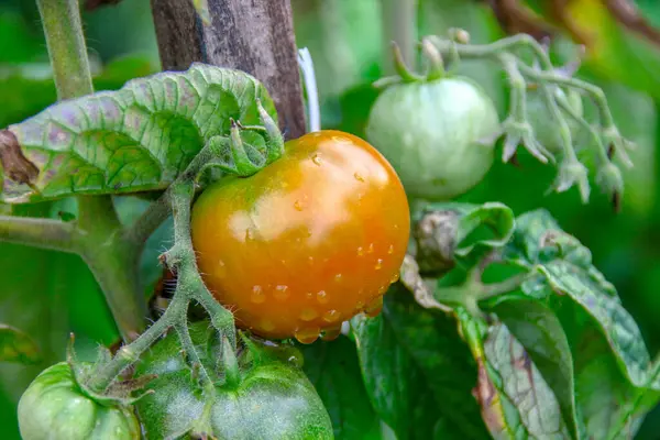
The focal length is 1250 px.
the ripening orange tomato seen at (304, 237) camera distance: 37 centimeters
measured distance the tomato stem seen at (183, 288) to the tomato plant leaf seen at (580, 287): 16 centimeters
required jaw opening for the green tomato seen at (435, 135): 5 centimeters
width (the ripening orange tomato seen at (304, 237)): 7 centimeters
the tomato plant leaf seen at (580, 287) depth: 46 centimeters
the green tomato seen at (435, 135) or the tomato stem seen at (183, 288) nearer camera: The tomato stem
